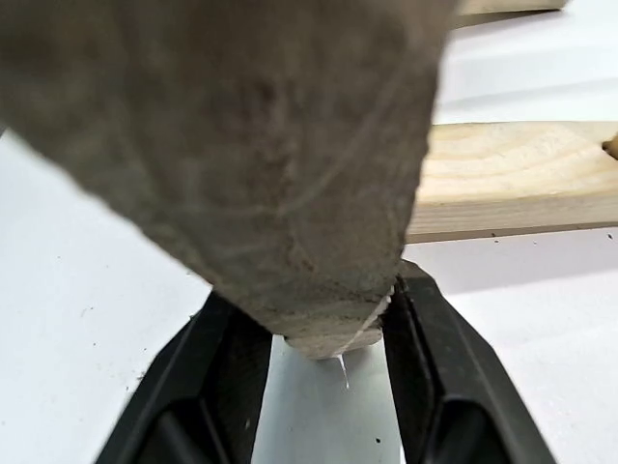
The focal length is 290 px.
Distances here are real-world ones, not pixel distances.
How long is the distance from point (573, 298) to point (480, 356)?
8.2 cm

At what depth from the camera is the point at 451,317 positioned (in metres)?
0.063

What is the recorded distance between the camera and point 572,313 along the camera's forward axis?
10.7cm

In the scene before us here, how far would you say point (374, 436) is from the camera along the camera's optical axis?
0.300 ft

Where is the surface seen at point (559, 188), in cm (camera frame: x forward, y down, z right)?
(11.0, -2.2, 9.0)

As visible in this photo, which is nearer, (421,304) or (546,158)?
(421,304)

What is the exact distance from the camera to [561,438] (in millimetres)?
88

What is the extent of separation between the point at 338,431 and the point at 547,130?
146 millimetres

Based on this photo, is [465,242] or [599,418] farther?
[465,242]

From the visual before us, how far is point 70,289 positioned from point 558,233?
211 millimetres

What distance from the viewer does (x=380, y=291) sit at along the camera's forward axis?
6.5cm

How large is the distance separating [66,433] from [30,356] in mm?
37

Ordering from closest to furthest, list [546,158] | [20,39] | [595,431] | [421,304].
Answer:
[20,39], [421,304], [595,431], [546,158]

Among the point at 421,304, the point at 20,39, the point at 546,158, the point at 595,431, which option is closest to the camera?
the point at 20,39

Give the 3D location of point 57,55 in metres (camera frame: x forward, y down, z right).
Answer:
(0.030, -0.020, -0.027)

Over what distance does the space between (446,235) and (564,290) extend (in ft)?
0.153

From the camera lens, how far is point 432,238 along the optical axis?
126 mm

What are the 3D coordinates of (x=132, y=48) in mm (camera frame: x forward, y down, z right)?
(31, -21, -19)

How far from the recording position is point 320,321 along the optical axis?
0.071 m

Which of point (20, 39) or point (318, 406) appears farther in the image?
point (318, 406)

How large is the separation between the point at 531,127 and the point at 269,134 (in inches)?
5.41

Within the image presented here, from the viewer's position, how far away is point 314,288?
5.9cm

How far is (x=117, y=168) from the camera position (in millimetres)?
38
